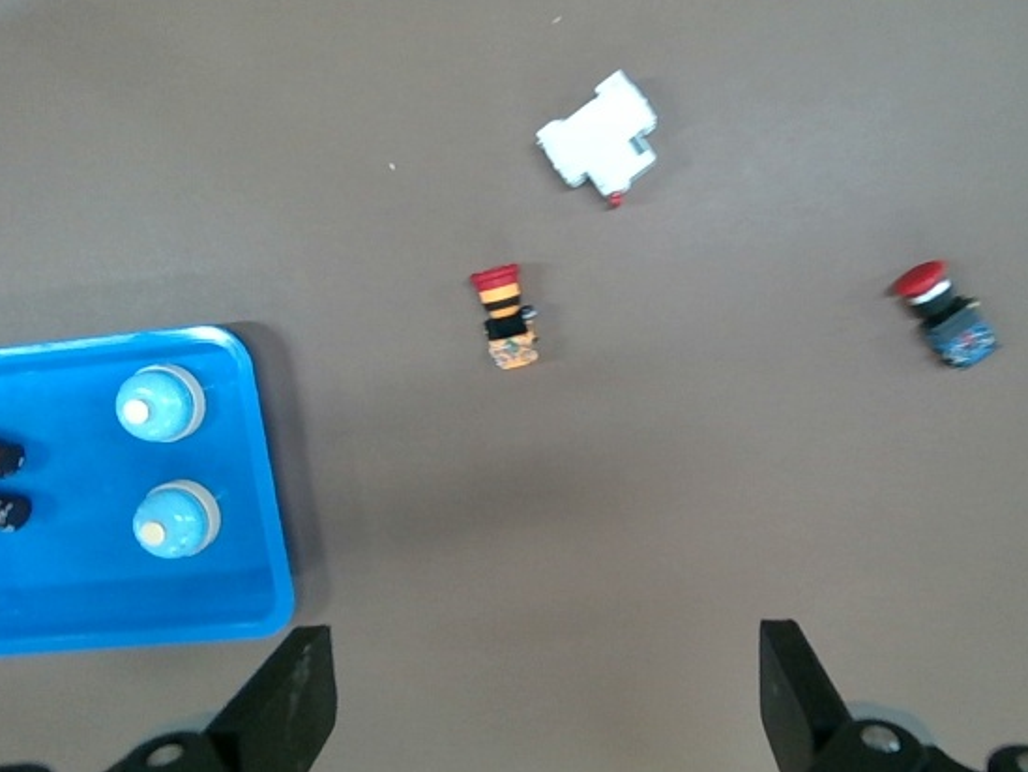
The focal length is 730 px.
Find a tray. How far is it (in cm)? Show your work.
Position in the image: (75, 585)
Endpoints: (123, 335), (143, 644)
Size in pixels = sqrt((143 - 123)^2 + (644 - 335)^2) = 310 px
True size ≈ 26.2 cm
Depth = focal length * true size / size in pixels = 730 * 26.2 / 310 = 61.7 cm
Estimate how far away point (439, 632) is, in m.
0.622
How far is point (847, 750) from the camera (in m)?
0.102
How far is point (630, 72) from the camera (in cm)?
53.9
